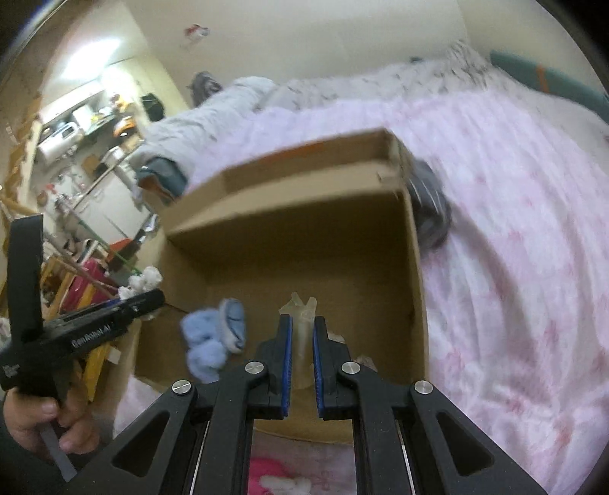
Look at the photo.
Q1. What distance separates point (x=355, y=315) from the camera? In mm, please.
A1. It's 240 mm away.

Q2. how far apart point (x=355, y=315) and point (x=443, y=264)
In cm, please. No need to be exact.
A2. Around 13 cm, point to point.

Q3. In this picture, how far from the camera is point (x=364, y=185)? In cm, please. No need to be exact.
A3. Around 19 cm.

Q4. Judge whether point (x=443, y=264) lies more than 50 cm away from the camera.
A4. no

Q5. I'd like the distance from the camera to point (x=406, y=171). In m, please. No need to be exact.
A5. It's roughly 0.17 m from the lens.

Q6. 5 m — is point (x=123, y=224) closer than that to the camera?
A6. yes

